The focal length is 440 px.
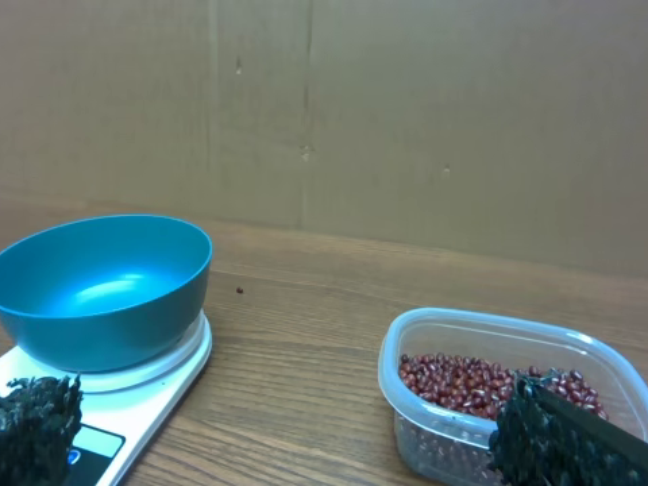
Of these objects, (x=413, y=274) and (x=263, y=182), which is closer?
(x=413, y=274)

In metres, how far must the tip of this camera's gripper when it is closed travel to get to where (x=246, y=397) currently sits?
0.27

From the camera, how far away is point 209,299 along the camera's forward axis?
46.7 centimetres

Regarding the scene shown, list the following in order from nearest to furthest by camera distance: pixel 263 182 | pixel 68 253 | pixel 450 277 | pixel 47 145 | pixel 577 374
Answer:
pixel 577 374
pixel 68 253
pixel 450 277
pixel 263 182
pixel 47 145

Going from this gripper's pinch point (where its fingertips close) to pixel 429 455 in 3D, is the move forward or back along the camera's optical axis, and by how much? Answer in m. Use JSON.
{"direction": "forward", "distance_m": 0.173}

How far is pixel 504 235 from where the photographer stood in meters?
0.59

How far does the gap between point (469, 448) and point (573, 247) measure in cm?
42.0

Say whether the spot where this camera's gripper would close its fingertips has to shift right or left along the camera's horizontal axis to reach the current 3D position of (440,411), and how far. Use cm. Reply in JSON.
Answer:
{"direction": "right", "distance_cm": 7.1}

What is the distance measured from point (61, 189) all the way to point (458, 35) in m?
0.66

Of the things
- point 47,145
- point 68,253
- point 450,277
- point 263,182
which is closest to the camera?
point 68,253

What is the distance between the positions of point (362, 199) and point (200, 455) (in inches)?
16.02

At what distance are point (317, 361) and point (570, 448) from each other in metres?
0.32

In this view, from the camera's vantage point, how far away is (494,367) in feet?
1.09

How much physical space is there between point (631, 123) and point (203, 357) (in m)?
0.53

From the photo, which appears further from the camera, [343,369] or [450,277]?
[450,277]

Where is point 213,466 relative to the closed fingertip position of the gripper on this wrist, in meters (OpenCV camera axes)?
(-0.066, 0.114, 0.190)

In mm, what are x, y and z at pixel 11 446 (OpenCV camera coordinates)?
(-52, 34, 69)

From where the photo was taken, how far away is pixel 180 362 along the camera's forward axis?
0.33 m

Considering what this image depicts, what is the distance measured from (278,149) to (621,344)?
454 mm

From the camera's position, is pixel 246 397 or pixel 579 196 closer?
pixel 246 397

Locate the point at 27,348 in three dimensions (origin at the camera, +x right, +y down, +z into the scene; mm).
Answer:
(-198, 71, 279)

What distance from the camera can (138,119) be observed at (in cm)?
64.4

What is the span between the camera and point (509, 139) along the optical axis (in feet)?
1.79

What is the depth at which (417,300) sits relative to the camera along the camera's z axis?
0.49m

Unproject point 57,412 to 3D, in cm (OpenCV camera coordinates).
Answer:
(-5.3, 3.4, 8.3)

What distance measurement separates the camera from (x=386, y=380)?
273 mm

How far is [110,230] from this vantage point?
39.2 cm
